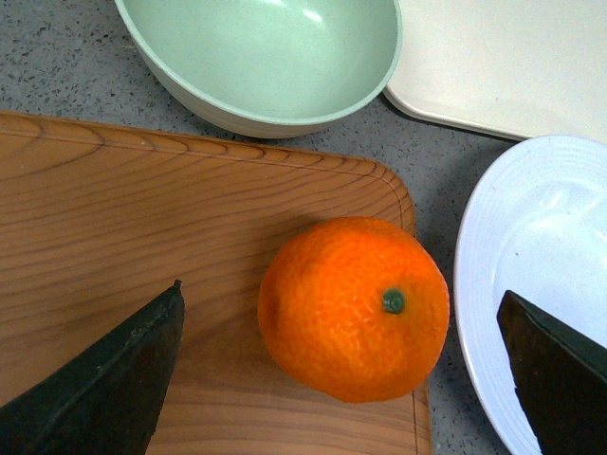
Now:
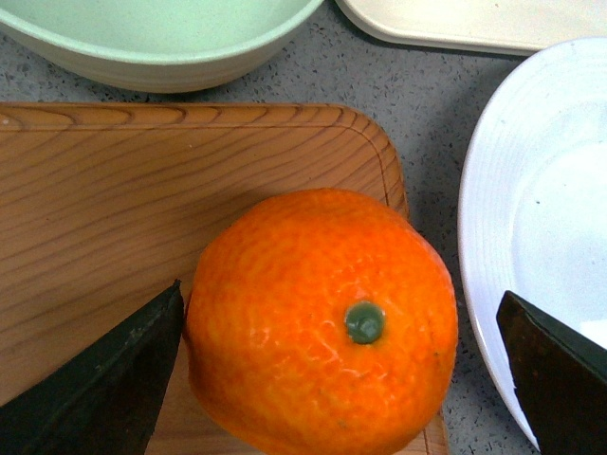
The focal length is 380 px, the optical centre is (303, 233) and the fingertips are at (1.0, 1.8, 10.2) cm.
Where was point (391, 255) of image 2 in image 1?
[413, 263]
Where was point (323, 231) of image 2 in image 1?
[375, 241]
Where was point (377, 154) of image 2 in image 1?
[398, 200]
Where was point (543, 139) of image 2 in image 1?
[524, 205]
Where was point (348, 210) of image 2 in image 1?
[389, 232]
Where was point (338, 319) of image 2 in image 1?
[378, 295]
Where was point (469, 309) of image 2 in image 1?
[458, 328]
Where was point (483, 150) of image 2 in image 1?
[477, 207]
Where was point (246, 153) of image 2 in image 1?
[304, 187]
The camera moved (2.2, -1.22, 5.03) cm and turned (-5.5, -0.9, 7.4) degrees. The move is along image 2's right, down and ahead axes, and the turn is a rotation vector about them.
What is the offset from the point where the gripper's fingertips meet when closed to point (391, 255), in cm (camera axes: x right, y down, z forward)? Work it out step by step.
In image 1: (413, 263)
Lens distortion: small
With the camera's turn undone = (413, 263) rotated by (5.5, 0.9, -7.4) degrees = (420, 212)
Parallax in y = 212 - 255 = -43 px
Pixels from centre = 212 - 233 = -21 px
Depth = (focal length * move down - pixels from centre * move ahead) / parallax = (380 * (-1.22) - (-21) * 5.03) / (-43) = (-463.6 - (-105.63)) / (-43) = -357.97 / (-43) = 8.3 cm
Right of the camera = (x - centre x) * depth / focal length = (391 - 303) * 8.3 / 380 = 1.9 cm
Down from the camera = (y - centre y) * depth / focal length = (255 - 233) * 8.3 / 380 = 0.5 cm
From the fingertips = (right, down, depth) - fingertips = (1.9, 0.5, 8.3) - (1.0, 1.8, 10.2) = (0.9, -1.3, -1.9) cm
Between the fingers? no
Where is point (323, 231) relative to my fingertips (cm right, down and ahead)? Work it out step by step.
In image 1: (375, 241)
Lens distortion: small
With the camera's turn undone = (375, 241) rotated by (5.5, 0.9, -7.4) degrees = (380, 195)
Parallax in x = 380 - 323 = 57 px
Pixels from centre = 380 - 303 = 77 px
Depth = (focal length * move right - pixels from centre * move ahead) / parallax = (380 * 2.2 - 77 * 5.03) / 57 = (836 - 387.31) / 57 = 448.69 / 57 = 7.9 cm
Right of the camera = (x - centre x) * depth / focal length = (323 - 303) * 7.9 / 380 = 0.4 cm
Down from the camera = (y - centre y) * depth / focal length = (231 - 233) * 7.9 / 380 = 0.0 cm
From the fingertips = (right, down, depth) - fingertips = (0.4, 0.0, 7.9) - (1.0, 1.8, 10.2) = (-0.6, -1.8, -2.3) cm
Between the fingers? no
